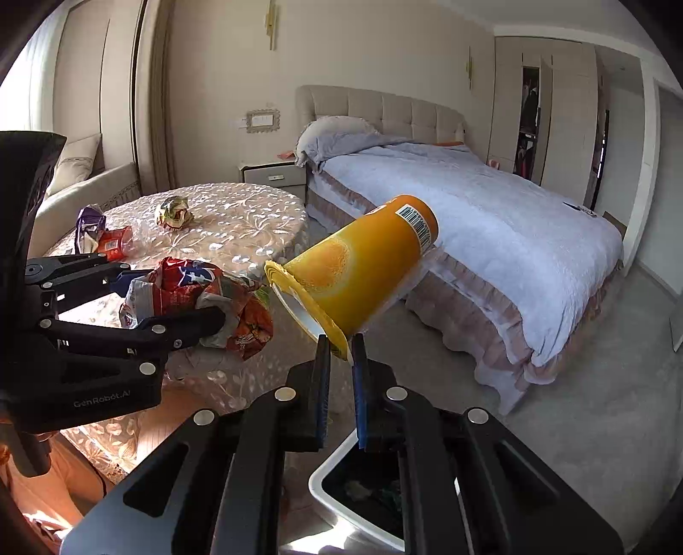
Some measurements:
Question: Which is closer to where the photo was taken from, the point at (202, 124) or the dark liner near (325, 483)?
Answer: Closer: the dark liner near (325, 483)

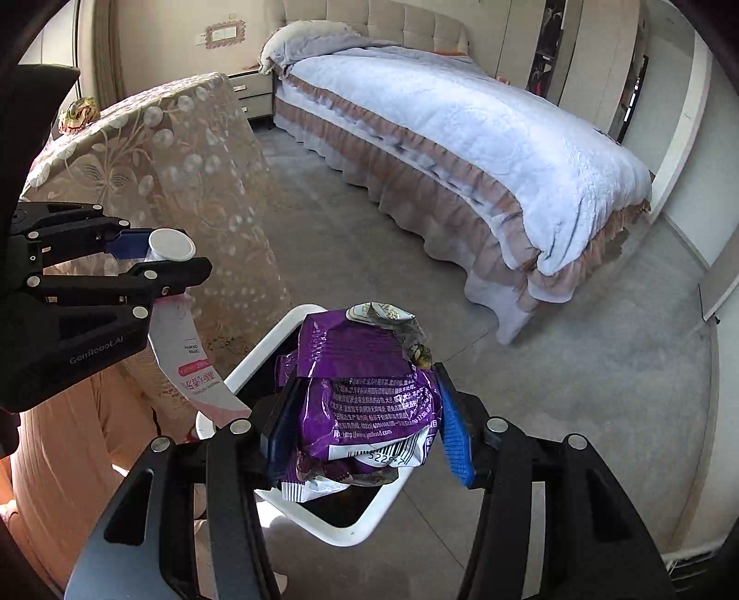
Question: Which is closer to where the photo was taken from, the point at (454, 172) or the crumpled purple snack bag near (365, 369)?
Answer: Closer: the crumpled purple snack bag near (365, 369)

